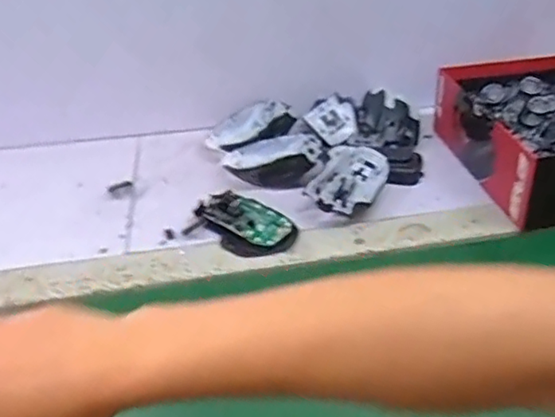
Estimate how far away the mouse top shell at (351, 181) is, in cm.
65.7
